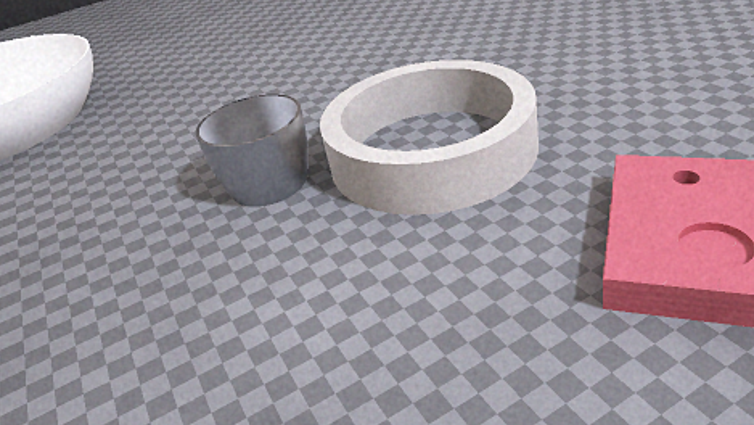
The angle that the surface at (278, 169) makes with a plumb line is 9°.
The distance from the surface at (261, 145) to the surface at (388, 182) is 5 cm.
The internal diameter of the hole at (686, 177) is 1 cm.
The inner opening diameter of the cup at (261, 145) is 4 cm.
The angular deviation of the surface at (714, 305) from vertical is 0°.
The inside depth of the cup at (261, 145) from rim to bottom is 3 cm.
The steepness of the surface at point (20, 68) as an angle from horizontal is 61°.
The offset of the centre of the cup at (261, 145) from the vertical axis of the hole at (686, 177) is 17 cm.
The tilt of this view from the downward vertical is 55°.
